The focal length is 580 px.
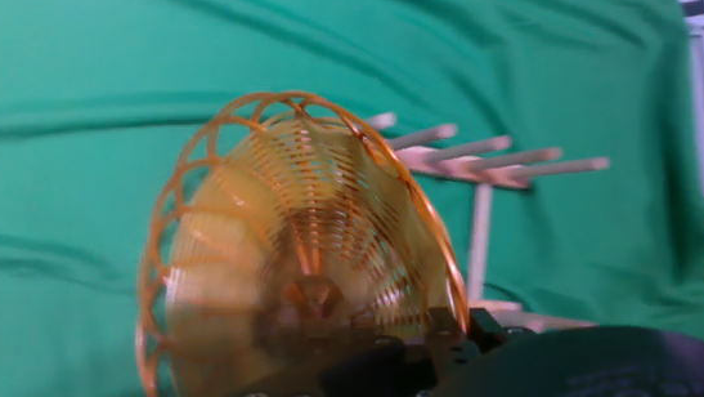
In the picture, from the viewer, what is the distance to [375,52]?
1.495 feet

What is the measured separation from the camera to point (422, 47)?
0.474 m

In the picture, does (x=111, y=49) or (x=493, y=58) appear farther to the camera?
(x=493, y=58)

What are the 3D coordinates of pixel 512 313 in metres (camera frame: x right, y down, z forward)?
(0.135, 0.096, 0.488)

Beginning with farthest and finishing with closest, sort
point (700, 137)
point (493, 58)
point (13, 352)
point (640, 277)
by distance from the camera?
point (700, 137), point (640, 277), point (493, 58), point (13, 352)

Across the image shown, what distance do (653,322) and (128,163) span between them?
1.642 feet

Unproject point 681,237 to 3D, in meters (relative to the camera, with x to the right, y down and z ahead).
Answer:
(0.320, 0.038, 0.564)

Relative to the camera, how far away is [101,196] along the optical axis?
1.213 feet

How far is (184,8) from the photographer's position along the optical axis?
395 mm

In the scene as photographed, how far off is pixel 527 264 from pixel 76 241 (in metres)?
0.353

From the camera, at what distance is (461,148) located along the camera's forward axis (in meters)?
0.395

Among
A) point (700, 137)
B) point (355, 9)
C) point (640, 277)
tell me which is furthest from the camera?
point (700, 137)

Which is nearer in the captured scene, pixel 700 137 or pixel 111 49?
pixel 111 49

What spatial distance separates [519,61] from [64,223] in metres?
0.381

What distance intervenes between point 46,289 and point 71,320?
0.024 metres

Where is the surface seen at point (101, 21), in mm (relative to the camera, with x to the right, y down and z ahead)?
(-160, -113, 373)

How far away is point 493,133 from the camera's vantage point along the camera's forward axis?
498mm

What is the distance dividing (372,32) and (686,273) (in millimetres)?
394

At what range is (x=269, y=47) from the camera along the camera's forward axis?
420 mm

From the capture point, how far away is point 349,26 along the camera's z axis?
447 mm

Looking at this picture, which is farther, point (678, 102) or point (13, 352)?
point (678, 102)

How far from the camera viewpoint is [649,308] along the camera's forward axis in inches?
22.28

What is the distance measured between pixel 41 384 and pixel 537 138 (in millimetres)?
418
